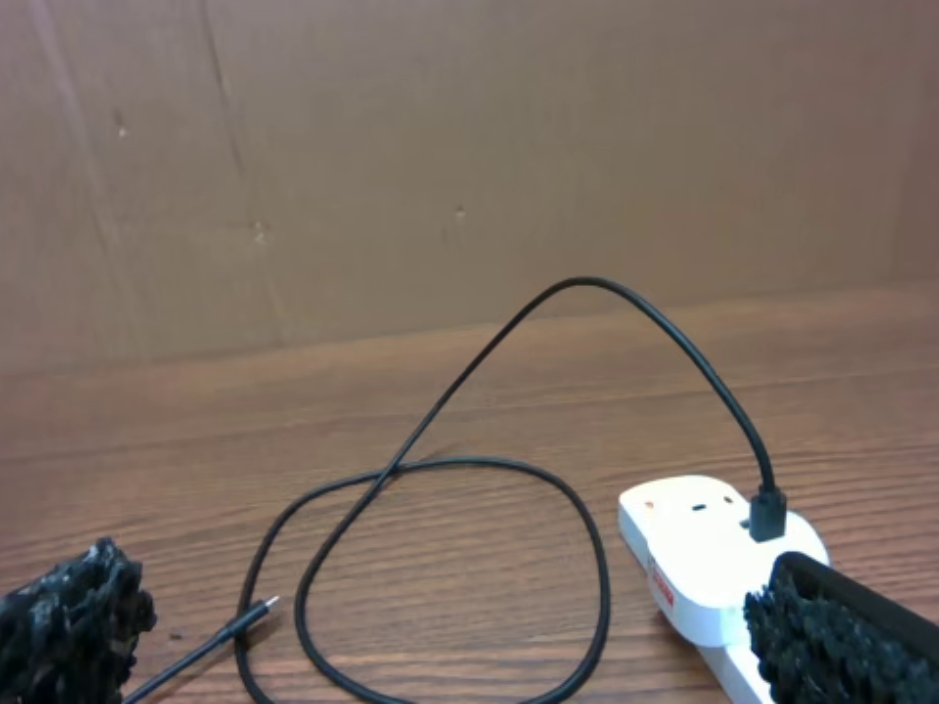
sideways offset the white adapter vs gripper
In inches, please. Answer: right: 3.9in
From the fingertips, how far forward (along the gripper axis) is the white adapter? In inches, please. Answer: approximately 5.0in
